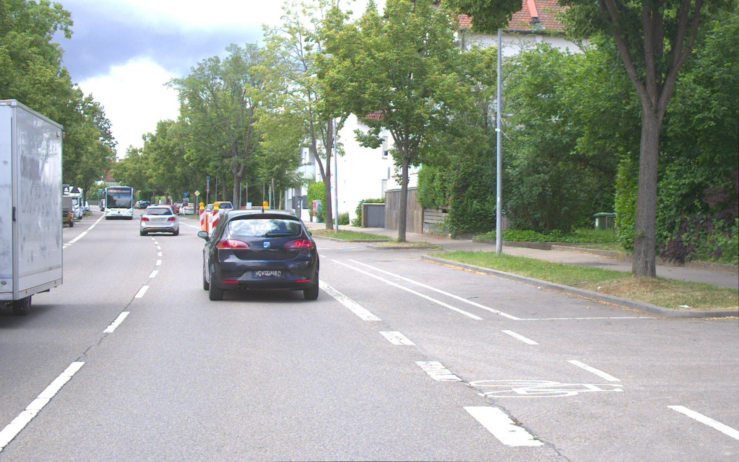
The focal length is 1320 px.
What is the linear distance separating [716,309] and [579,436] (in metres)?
9.84

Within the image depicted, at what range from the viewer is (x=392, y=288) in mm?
24778

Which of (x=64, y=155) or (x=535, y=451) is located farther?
(x=64, y=155)

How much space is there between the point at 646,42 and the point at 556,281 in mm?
5227

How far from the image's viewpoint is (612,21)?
2185 cm

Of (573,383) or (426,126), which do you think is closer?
(573,383)

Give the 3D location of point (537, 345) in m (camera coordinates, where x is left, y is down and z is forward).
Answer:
(-1.88, 1.31, 14.55)

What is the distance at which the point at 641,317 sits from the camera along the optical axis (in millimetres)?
18249

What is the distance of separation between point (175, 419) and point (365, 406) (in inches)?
59.5

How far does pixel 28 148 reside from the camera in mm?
16337

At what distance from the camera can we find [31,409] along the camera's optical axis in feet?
33.0

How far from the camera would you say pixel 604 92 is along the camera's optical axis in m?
29.0

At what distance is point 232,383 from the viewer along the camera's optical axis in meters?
11.6

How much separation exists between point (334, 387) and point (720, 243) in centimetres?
1806

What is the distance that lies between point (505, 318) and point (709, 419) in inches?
334

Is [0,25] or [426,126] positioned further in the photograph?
[0,25]

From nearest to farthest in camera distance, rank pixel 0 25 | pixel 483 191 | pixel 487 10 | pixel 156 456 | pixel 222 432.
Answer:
pixel 156 456
pixel 222 432
pixel 487 10
pixel 483 191
pixel 0 25

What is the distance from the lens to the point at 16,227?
1635 centimetres

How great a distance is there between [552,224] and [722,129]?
1773 cm

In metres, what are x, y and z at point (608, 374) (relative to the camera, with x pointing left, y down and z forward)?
(-2.22, 1.35, 12.12)

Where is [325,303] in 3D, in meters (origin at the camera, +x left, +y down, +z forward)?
(0.64, 1.17, 20.08)

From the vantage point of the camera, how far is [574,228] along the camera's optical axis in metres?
45.0

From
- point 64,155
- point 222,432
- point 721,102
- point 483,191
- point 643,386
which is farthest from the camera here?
point 483,191
